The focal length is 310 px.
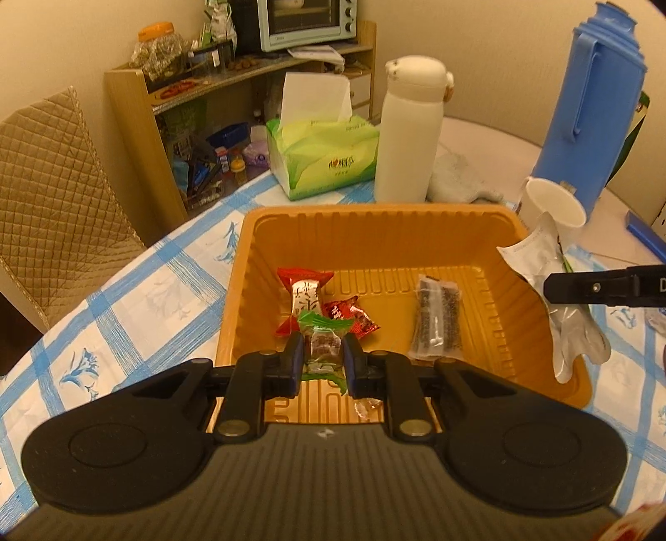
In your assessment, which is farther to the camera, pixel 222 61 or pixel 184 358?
pixel 222 61

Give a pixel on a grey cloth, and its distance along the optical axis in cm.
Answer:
[458,178], 39.0 cm

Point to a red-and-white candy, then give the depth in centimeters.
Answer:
(304, 296), 25.7 centimeters

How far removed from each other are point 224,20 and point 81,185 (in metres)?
0.67

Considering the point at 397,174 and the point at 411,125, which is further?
the point at 397,174

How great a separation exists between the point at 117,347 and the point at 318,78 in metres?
0.37

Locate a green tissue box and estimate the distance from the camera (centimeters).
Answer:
[322, 158], 36.1 centimeters

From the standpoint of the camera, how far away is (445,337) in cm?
23.9

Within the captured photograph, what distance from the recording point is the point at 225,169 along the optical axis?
0.89 metres

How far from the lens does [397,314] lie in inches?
11.04

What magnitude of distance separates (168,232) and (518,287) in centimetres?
110.0

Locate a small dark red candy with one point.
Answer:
(352, 318)

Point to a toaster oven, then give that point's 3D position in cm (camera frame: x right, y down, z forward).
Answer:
(306, 23), at (-6.4, -81.2, 81.9)

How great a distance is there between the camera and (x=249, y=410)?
67mm

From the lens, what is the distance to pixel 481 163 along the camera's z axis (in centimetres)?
47.3

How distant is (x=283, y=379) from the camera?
91mm

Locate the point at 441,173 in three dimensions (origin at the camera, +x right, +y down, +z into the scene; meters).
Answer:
(0.157, -0.121, 0.388)

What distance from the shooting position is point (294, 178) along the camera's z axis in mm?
366

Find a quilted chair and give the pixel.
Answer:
[54,187]

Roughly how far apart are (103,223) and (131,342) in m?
0.70

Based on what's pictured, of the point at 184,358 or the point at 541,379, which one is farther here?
the point at 184,358

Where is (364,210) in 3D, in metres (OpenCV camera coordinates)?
(0.036, -0.048, 0.280)

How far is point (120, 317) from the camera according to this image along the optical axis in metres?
0.28
